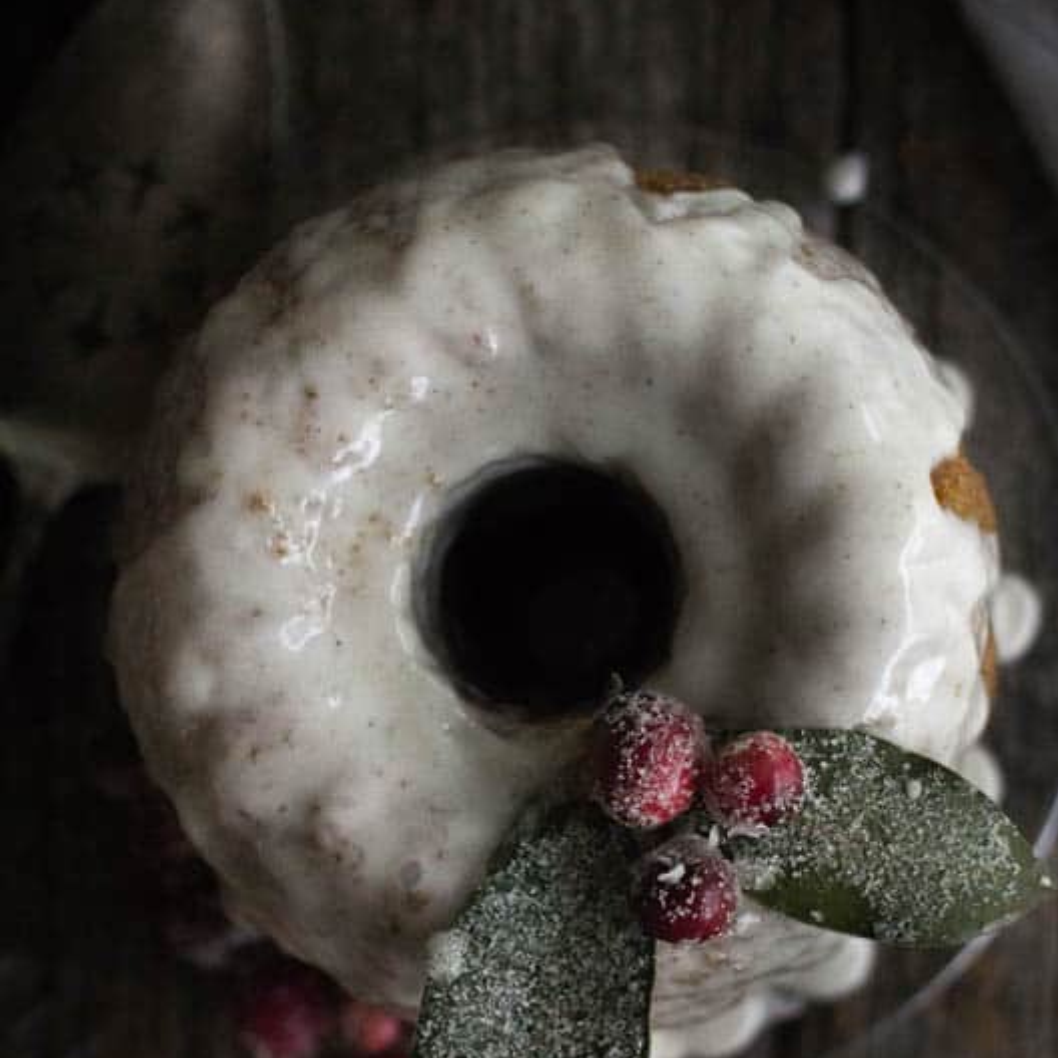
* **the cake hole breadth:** 4.3 centimetres
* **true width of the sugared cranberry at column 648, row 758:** 1.5 centimetres
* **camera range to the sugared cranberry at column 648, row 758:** 39.9 centimetres
